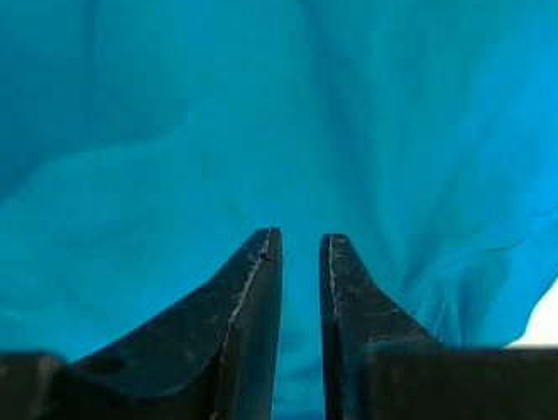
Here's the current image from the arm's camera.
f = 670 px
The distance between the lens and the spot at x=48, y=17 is 146 mm.
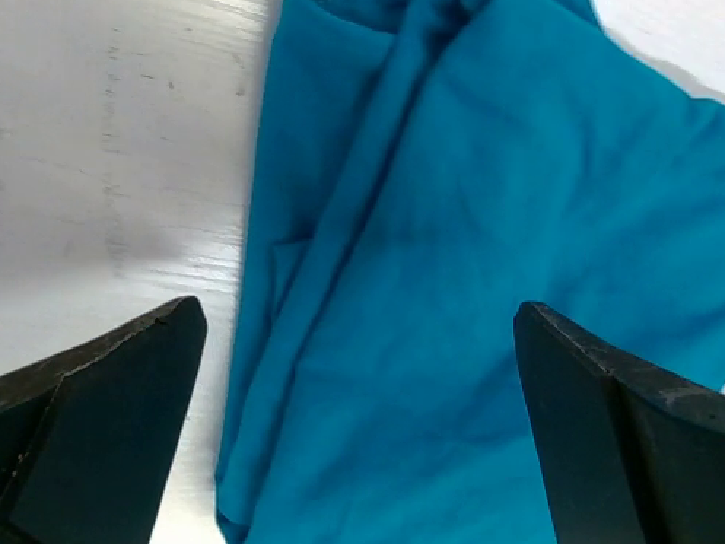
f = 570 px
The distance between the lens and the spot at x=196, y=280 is 176 mm.
